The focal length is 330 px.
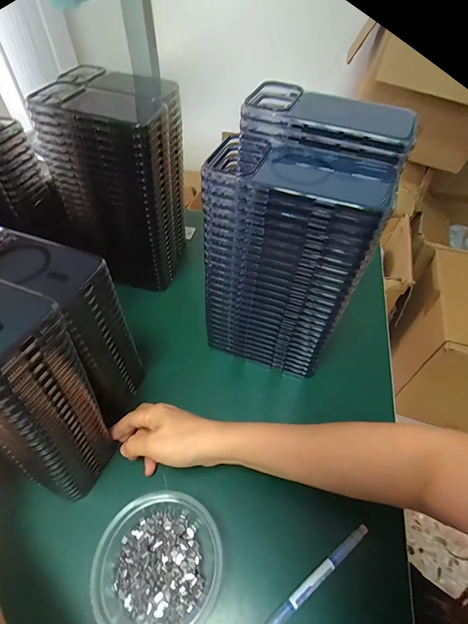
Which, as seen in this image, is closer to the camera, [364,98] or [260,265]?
[260,265]

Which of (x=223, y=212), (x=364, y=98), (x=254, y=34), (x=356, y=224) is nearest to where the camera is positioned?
(x=356, y=224)

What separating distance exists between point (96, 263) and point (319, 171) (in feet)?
0.771

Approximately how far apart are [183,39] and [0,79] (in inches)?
31.11

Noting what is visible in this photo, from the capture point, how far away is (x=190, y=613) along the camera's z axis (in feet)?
0.947

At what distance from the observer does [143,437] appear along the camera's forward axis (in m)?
0.333

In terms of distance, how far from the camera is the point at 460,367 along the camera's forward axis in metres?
0.993

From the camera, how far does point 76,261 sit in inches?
11.84

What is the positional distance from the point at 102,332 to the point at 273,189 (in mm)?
218

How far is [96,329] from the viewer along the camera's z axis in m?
0.321

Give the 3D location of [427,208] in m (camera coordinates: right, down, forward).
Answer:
(0.849, -0.455, 1.444)

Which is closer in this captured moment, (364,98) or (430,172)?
(364,98)

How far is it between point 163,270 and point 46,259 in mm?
254

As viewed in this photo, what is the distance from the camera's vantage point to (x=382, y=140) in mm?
294

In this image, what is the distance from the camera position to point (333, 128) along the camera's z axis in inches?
11.85

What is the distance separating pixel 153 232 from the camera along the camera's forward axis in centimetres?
48.5

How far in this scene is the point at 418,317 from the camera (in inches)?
46.70

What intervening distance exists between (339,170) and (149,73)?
1.102 feet

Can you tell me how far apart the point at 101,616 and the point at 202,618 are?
0.082 metres

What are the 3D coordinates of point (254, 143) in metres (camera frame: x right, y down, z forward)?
(0.021, -0.171, 0.332)

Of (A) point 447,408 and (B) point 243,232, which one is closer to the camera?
(B) point 243,232

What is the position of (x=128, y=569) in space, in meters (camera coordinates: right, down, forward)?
(-0.098, 0.240, 0.306)

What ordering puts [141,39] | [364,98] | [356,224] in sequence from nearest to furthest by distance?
[356,224] < [141,39] < [364,98]
